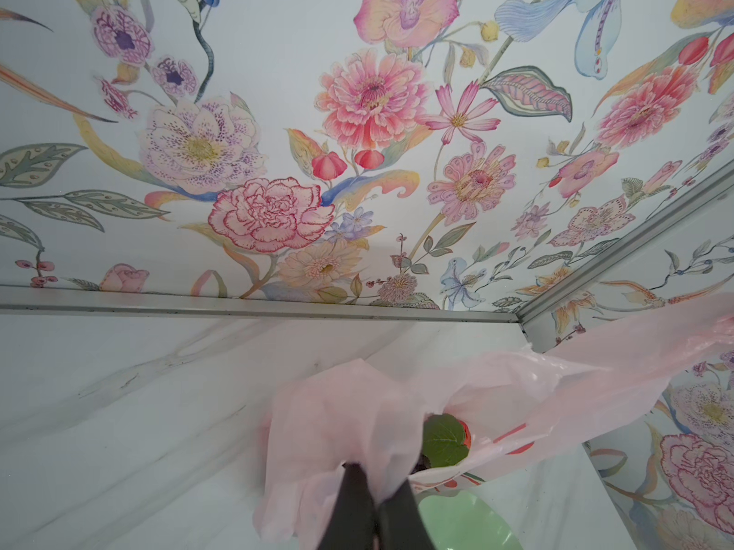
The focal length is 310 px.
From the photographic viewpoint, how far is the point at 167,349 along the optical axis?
1.372 ft

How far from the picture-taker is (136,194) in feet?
1.14

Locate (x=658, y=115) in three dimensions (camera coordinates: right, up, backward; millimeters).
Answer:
(435, 222, -443)

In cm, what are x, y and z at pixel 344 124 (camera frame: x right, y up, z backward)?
(-2.5, 16.0, -34.8)

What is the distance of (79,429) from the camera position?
0.34 m

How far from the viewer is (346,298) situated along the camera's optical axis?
61.9cm

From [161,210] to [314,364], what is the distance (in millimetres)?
291

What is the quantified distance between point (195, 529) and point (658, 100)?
2.532 feet

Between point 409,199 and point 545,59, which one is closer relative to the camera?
point 545,59

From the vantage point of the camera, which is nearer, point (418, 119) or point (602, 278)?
point (418, 119)

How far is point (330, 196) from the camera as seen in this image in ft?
1.39

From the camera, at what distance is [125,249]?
40.2 cm

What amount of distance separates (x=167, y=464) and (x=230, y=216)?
0.28 metres

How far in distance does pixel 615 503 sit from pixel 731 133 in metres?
0.73

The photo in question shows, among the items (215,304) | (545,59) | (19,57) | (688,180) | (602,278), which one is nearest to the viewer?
(19,57)

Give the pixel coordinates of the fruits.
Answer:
[444,440]

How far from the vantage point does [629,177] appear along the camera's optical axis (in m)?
0.54

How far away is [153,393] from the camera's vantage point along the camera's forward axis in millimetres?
385
